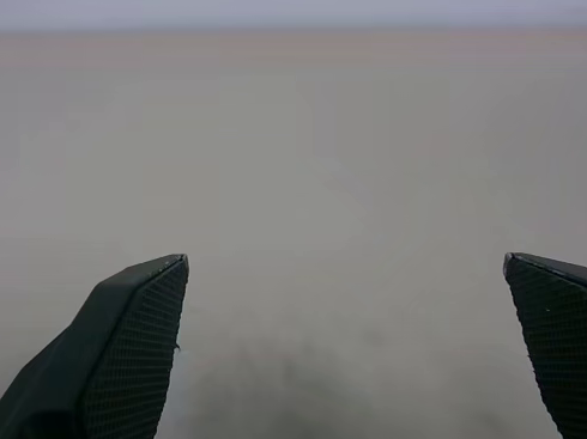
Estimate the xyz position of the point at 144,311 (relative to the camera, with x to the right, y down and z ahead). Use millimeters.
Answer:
(-25, 15, 78)

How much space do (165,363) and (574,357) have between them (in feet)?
0.24

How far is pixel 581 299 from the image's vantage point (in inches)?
3.07

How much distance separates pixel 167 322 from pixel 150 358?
0.01 m

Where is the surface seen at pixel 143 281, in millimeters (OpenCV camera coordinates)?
(-26, 11, 80)

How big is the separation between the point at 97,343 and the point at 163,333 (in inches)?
0.97

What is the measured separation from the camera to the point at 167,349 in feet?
0.30

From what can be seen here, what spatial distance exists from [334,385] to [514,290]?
0.06m

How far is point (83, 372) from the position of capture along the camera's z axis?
61 millimetres

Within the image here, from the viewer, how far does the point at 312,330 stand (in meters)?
0.16

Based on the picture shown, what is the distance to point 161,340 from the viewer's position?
0.09 meters

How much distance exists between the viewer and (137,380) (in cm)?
7.5

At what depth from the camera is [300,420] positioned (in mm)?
129

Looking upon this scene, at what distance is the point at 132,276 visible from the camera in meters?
0.08

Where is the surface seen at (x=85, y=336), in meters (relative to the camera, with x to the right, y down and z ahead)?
(-0.030, 0.017, 0.067)

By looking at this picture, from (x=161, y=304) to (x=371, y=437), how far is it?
2.68 inches

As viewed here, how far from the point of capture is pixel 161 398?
8.8 cm
